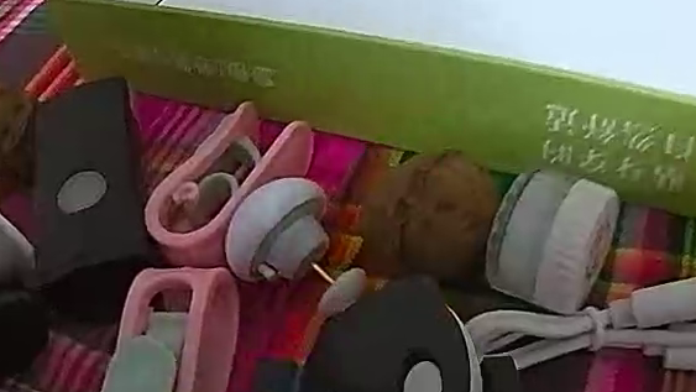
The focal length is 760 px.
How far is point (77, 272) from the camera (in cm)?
15.5
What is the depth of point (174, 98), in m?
0.22
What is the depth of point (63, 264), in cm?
15.6
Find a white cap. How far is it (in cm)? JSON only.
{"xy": [550, 234], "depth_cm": 14.0}
